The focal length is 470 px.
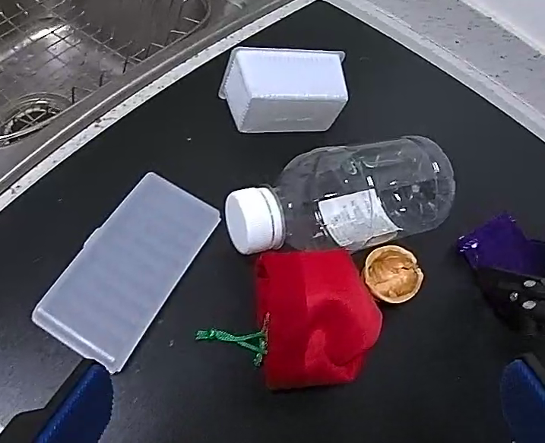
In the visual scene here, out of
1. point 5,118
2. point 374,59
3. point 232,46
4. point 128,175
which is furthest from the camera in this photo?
point 5,118

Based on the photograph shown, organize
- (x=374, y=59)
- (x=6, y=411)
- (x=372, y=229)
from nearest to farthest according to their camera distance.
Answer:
1. (x=6, y=411)
2. (x=372, y=229)
3. (x=374, y=59)

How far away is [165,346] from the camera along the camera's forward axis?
21.5 centimetres

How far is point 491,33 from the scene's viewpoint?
40.8 cm

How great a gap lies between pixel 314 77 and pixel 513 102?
0.861 ft

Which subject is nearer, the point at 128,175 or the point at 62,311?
the point at 62,311

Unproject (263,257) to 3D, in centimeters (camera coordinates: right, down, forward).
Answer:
(-0.4, 1.6, 20.3)

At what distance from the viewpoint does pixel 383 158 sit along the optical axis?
0.242 metres

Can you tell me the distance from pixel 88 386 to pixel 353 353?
12.4cm

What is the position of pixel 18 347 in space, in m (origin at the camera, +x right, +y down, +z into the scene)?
(-0.123, 0.059, 0.195)

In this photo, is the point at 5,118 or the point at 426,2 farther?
the point at 5,118

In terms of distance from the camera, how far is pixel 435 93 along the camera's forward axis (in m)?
0.391

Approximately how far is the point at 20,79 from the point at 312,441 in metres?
0.526

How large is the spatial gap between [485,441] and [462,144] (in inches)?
9.30

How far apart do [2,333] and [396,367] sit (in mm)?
203

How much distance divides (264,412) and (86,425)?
12.6 centimetres

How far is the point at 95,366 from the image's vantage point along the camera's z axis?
0.344 ft

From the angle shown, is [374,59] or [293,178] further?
[374,59]

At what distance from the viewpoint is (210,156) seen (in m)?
0.288

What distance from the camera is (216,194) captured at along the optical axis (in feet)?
0.896

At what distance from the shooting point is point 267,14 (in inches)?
15.93

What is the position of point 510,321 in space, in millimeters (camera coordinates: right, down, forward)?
(149, 63, 263)

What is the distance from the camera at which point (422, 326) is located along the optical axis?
25.3cm
